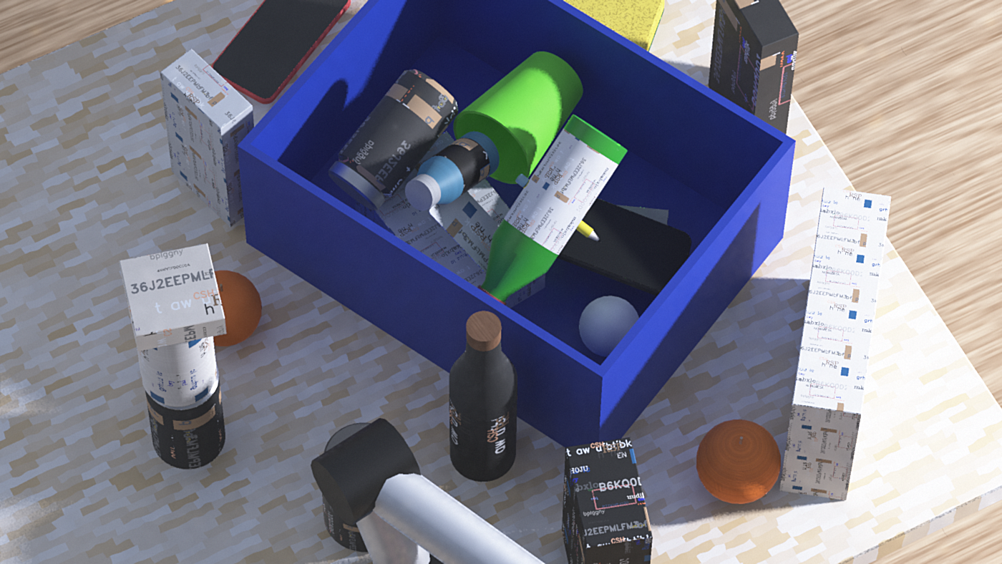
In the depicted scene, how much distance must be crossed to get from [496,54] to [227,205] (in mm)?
304

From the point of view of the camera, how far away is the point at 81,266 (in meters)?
3.748

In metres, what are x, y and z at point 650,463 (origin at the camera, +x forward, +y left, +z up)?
(3.648, -0.135, -0.164)

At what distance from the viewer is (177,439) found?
11.774 feet

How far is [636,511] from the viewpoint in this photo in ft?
11.289

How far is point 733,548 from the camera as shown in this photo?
3606 millimetres

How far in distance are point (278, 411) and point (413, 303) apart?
16.4 cm

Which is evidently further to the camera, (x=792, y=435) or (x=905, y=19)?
(x=905, y=19)

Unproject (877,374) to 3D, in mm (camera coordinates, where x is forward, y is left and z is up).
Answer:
(3696, -345, -85)

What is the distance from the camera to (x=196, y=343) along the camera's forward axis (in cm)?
345.0

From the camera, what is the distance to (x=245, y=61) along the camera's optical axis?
3853mm

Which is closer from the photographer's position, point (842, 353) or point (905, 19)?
point (842, 353)

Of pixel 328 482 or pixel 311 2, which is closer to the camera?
pixel 328 482

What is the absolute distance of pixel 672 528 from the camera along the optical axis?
11.861ft

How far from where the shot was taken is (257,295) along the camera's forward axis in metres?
3.679

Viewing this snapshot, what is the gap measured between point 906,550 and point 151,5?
1087mm

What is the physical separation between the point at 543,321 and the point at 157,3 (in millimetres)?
1091

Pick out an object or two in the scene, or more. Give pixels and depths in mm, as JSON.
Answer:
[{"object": "box", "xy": [206, 132], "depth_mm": 3657}, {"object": "bottle", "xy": [483, 404], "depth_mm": 3515}]
